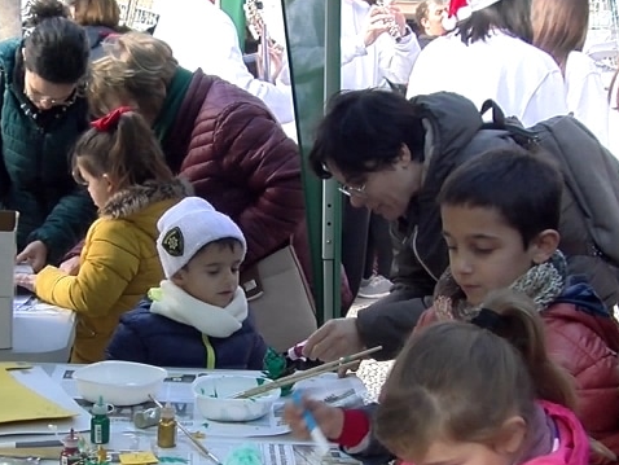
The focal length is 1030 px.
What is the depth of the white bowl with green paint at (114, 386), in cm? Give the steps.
Edges: (72, 375), (161, 386)
Physical span ≈ 20.0 cm
Span in the image = sqrt((161 - 72)^2 + (386 - 375)^2) = 90 px
Distance = focal length * physical span / span in the image = 1030 * 20.0 / 90 = 228.9 cm
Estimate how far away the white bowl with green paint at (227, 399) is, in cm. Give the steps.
Edges: (194, 399), (278, 396)
Physical span ≈ 18.6 cm
Span in the image = sqrt((278 - 194)^2 + (399 - 396)^2) = 84 px
Distance = focal length * physical span / span in the image = 1030 * 18.6 / 84 = 228.1 cm
